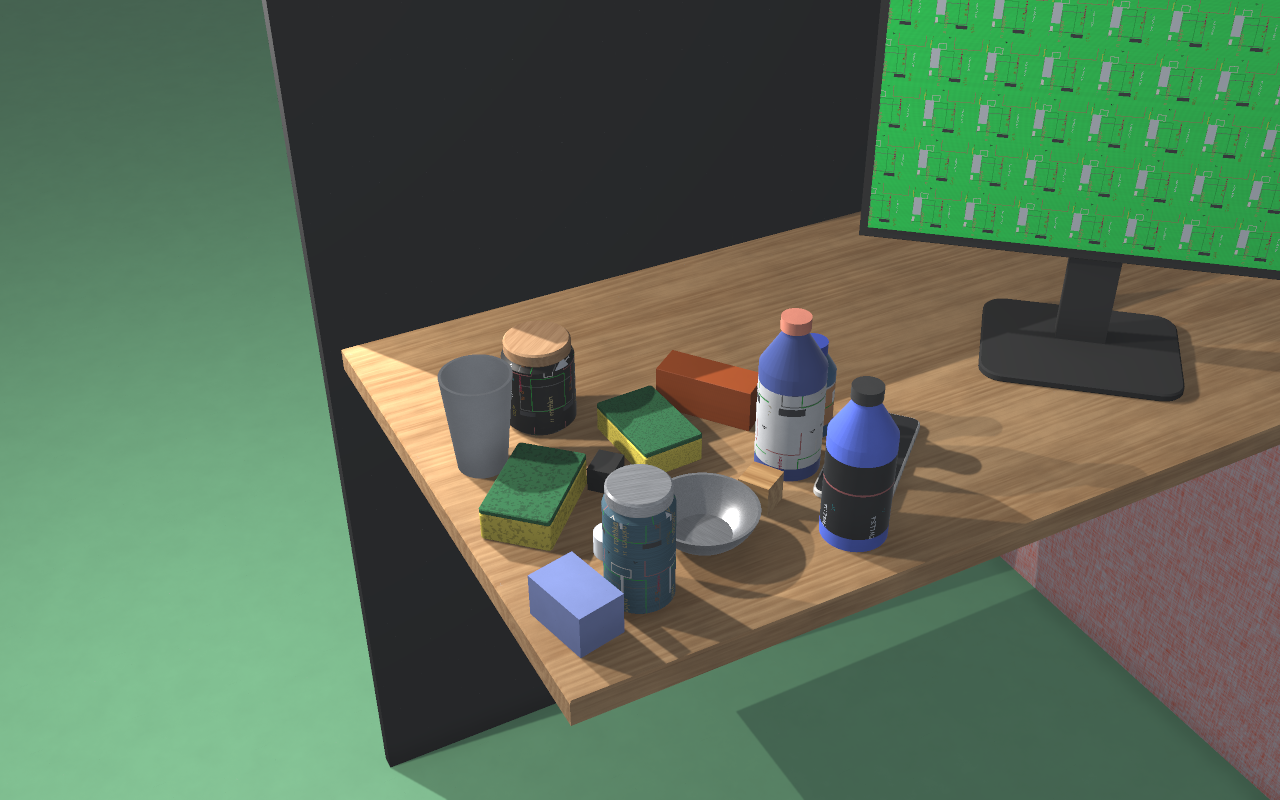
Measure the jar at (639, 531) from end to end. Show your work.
True span ≈ 13.5 cm
Edges: (639, 464), (639, 613)
Span in the image = 613 − 464 = 149 px
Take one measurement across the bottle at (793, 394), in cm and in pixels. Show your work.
True span ≈ 6.6 cm
Edges: (757, 392), (825, 396)
Span in the image = √((825 − 757)² + (396 − 392)²) = 68 px
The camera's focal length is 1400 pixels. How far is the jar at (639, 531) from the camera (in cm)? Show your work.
Distance from the camera = focal length × true span / span in the image = 1400 × 13.5 / 149 = 126.8 cm
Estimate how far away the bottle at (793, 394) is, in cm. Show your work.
Distance from the camera = focal length × true span / span in the image = 1400 × 6.6 / 68 = 135.9 cm
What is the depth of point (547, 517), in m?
1.304
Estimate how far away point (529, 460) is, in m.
1.375
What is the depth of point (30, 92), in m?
4.197
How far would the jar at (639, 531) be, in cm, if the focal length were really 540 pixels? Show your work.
Distance from the camera = focal length × true span / span in the image = 540 × 13.5 / 149 = 48.9 cm
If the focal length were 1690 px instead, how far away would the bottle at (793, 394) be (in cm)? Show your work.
Distance from the camera = focal length × true span / span in the image = 1690 × 6.6 / 68 = 164.0 cm
